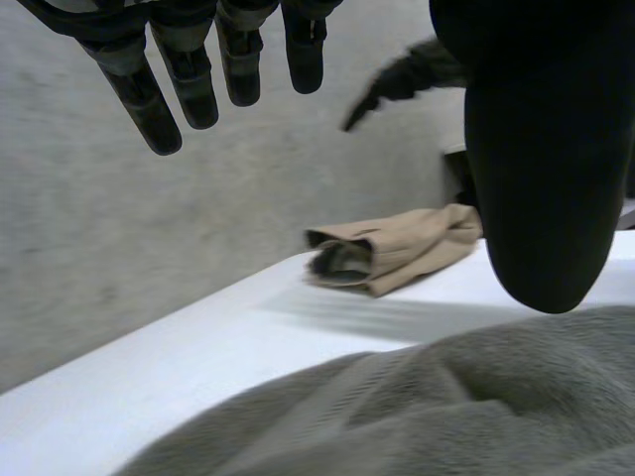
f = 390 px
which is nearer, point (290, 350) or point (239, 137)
point (290, 350)

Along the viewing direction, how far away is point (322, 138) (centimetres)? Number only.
103.8

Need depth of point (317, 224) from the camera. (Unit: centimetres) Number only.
100.4

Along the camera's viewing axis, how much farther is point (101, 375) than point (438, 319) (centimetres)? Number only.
6.7

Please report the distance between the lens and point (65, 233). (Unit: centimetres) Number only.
56.5

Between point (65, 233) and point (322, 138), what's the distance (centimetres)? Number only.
66.2

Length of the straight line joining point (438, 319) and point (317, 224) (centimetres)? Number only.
62.6

